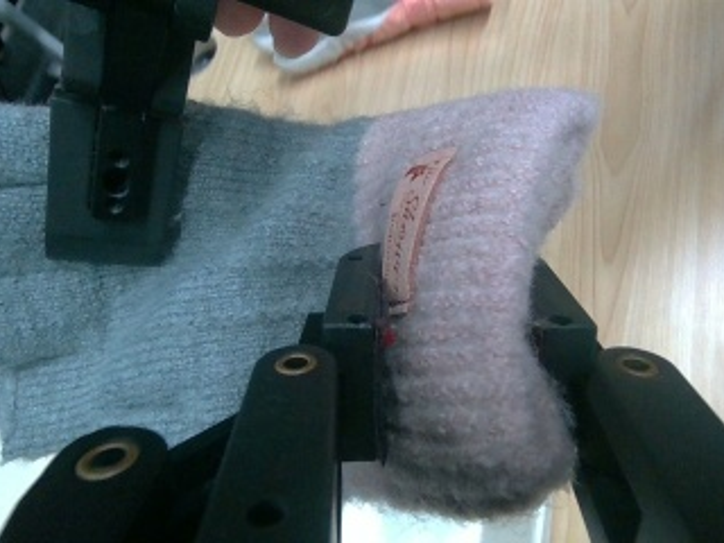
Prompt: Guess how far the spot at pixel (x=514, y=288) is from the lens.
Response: Estimated at 81 mm.

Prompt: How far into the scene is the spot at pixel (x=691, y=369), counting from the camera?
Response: The camera is 251 mm from the spot at pixel (x=691, y=369).

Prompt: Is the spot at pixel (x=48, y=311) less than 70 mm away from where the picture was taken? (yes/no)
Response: No

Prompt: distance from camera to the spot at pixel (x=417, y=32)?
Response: About 396 mm.

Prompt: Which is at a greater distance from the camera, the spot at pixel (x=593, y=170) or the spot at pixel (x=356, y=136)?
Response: The spot at pixel (x=593, y=170) is the farther one.

